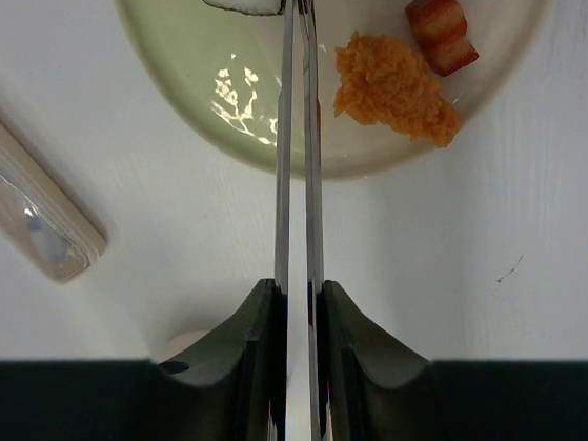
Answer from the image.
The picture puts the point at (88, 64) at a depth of 10 inches.
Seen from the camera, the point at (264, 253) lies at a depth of 11 inches.
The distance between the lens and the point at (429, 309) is 11 inches.
